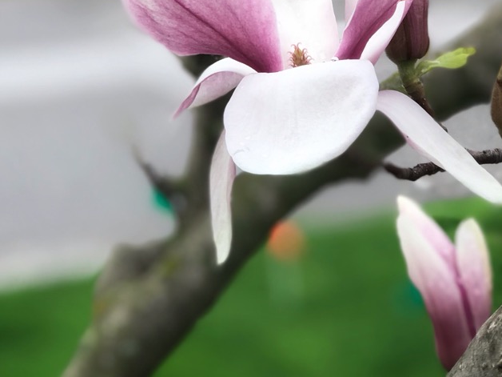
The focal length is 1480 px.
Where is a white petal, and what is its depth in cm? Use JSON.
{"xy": [300, 116], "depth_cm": 45.2}
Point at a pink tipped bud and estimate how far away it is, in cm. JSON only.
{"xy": [447, 277], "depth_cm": 59.6}
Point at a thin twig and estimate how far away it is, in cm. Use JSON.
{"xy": [478, 156], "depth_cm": 53.3}
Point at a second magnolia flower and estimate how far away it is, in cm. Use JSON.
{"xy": [294, 41], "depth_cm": 51.5}
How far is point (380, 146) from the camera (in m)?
0.830
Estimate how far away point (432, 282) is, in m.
0.596
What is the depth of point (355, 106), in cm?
45.2
